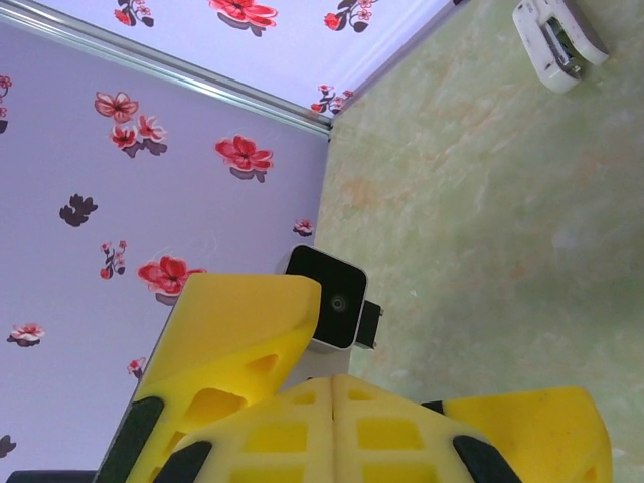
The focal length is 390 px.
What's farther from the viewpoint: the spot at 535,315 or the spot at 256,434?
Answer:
the spot at 535,315
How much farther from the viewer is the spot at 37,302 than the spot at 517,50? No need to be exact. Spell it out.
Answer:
twenty-four centimetres
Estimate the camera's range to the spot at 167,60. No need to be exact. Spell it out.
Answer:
seventy-two centimetres
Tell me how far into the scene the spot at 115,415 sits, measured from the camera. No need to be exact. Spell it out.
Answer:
sixty-four centimetres
